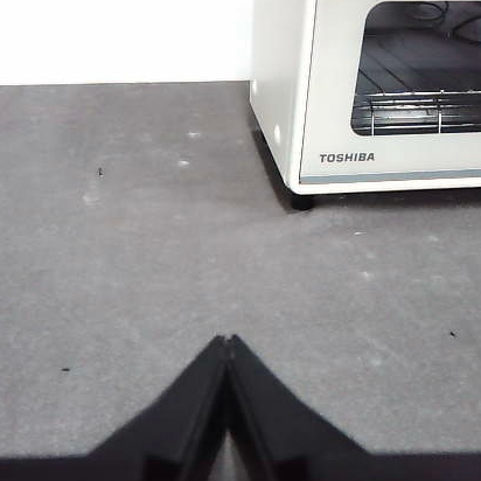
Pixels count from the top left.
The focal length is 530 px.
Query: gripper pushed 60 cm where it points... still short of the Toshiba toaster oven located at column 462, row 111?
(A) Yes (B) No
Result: (B) No
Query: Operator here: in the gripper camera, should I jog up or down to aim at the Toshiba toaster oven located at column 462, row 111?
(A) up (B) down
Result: (A) up
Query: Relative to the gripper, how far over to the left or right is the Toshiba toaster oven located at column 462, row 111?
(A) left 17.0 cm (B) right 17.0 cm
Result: (B) right 17.0 cm
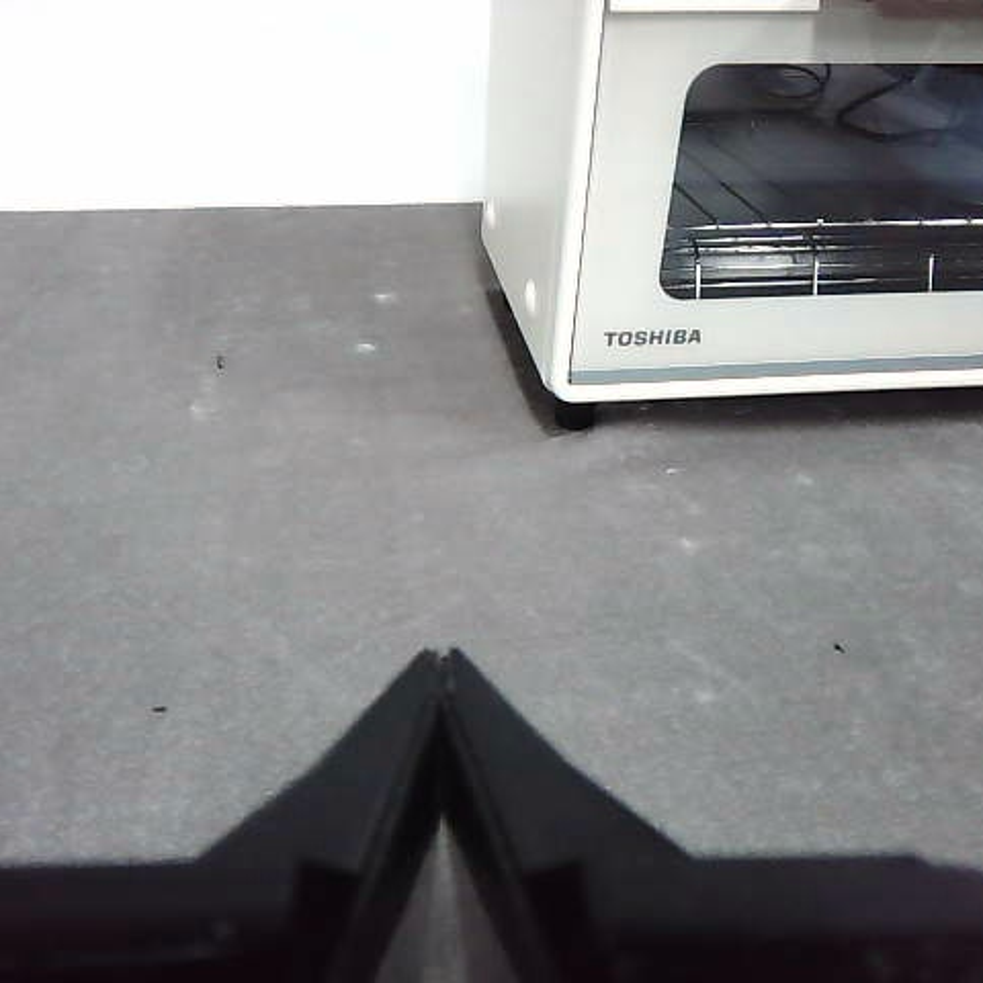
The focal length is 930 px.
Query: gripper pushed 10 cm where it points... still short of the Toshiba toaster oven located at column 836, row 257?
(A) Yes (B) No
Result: (A) Yes
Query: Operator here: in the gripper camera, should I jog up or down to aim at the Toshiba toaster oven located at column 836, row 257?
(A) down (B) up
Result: (B) up
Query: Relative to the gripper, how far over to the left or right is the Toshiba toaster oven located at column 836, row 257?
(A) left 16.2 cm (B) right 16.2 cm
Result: (B) right 16.2 cm
